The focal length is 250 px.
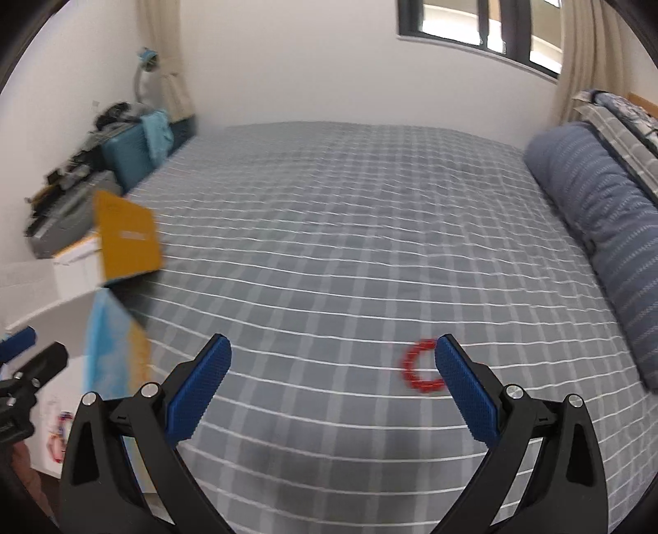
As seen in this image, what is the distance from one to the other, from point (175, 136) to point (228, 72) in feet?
1.262

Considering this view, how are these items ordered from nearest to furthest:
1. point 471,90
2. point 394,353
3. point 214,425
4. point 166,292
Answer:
point 214,425 → point 394,353 → point 166,292 → point 471,90

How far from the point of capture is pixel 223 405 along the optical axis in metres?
0.230

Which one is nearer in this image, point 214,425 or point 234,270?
point 214,425

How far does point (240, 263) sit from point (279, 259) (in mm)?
68

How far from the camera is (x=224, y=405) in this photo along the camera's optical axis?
0.231 m

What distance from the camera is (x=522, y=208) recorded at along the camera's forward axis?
1.778 ft

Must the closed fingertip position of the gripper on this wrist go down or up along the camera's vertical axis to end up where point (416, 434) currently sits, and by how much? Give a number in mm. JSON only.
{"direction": "down", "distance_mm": 133}

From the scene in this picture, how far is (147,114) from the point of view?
2.411ft

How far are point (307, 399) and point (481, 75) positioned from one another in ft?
3.666

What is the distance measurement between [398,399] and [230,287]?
285mm

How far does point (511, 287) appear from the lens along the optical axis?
352 mm

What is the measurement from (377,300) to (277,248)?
20.2 cm

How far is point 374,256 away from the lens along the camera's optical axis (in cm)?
41.8

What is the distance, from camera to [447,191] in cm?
59.1

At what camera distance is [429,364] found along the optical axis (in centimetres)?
27.0

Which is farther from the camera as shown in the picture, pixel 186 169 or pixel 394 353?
pixel 186 169

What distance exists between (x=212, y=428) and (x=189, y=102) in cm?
128.5

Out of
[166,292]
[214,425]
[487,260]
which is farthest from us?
[487,260]

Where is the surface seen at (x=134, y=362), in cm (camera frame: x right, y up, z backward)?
(-25.0, -11.7, -22.3)

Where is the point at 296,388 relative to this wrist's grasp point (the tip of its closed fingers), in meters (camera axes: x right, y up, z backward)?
(-0.044, -0.095, -0.122)

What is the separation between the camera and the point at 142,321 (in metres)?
0.307

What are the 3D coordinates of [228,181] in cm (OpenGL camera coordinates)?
(-31.9, 25.6, -67.5)

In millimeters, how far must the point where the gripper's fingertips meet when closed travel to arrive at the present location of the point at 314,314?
205

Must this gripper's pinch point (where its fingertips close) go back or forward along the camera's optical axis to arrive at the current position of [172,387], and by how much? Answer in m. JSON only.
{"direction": "back", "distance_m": 0.064}

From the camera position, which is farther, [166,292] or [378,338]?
[166,292]

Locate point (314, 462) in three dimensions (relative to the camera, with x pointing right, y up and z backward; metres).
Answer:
(-0.021, -0.187, -0.190)
